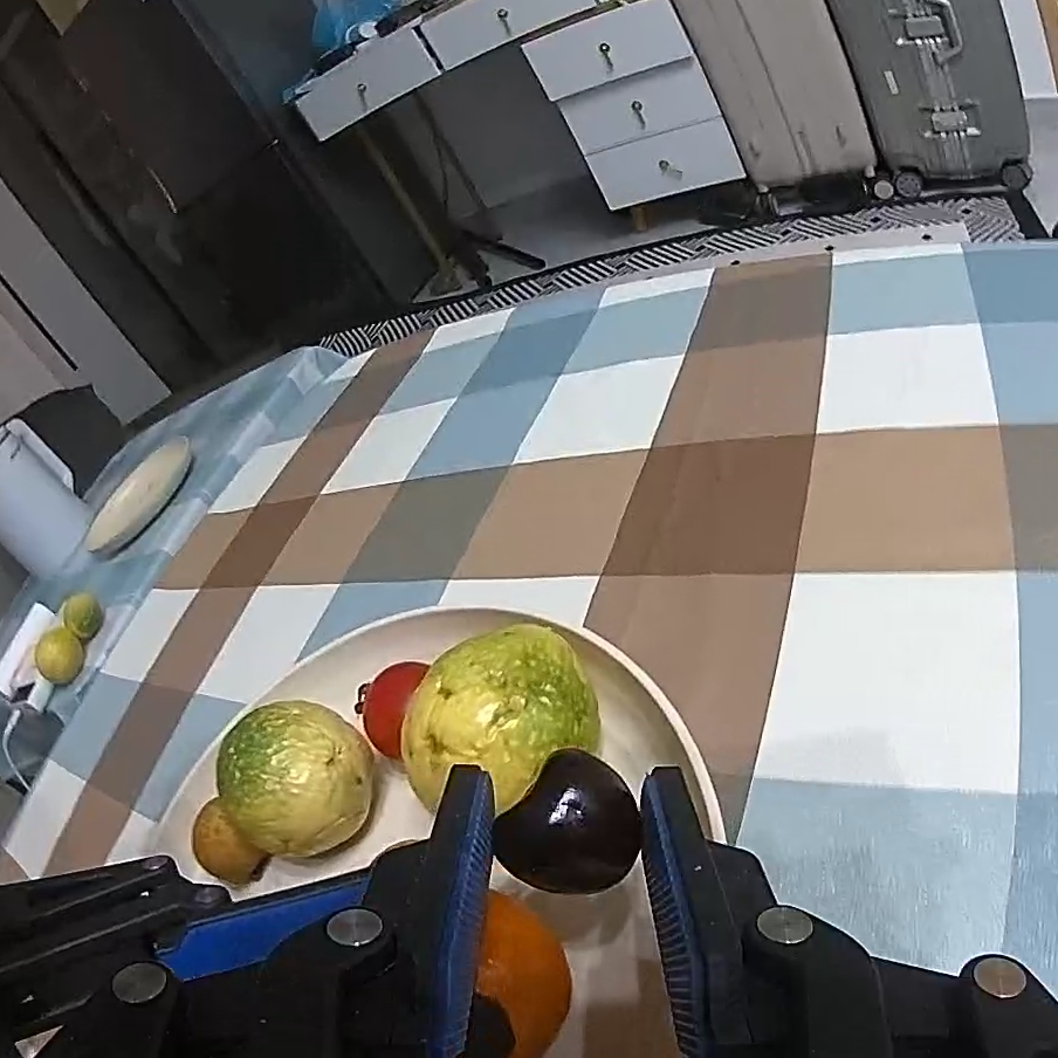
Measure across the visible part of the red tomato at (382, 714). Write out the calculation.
Actual span ≈ 2.5 cm
Opposite edges: (373, 745), (399, 663)
Span in pixels = sqrt((399 - 373)^2 + (745 - 663)^2) = 86 px
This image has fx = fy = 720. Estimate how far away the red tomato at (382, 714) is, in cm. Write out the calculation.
Depth = focal length * actual span / span in pixels = 720 * 2.5 / 86 = 20.9 cm
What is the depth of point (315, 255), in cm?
179.9
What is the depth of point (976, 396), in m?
0.212
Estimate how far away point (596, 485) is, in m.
0.271
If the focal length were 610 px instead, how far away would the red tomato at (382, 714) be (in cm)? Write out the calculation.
Depth = focal length * actual span / span in pixels = 610 * 2.5 / 86 = 17.7 cm
